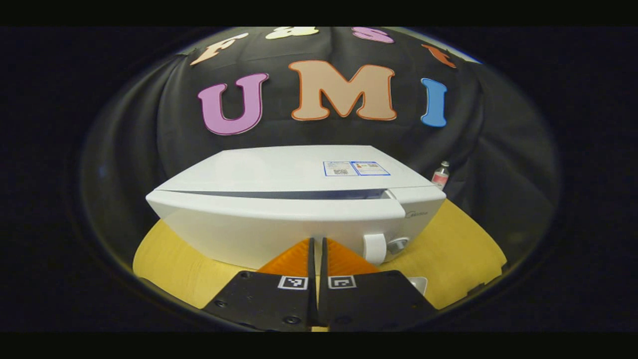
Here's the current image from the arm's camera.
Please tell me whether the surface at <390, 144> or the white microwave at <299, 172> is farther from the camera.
surface at <390, 144>

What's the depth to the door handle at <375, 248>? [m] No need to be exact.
0.13

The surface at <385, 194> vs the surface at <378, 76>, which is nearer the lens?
surface at <385, 194>

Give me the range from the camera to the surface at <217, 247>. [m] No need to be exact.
0.18

